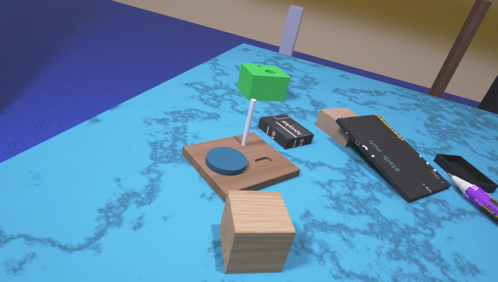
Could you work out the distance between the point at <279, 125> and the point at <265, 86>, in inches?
4.3 inches

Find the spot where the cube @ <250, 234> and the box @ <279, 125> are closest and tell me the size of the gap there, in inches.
5.3 inches

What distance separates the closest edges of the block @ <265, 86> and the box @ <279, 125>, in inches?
2.9 inches

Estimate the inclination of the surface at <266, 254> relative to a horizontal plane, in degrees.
90 degrees

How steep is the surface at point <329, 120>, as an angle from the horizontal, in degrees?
90 degrees

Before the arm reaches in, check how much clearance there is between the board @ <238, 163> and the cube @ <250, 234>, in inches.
1.2 inches

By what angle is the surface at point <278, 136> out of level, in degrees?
89 degrees

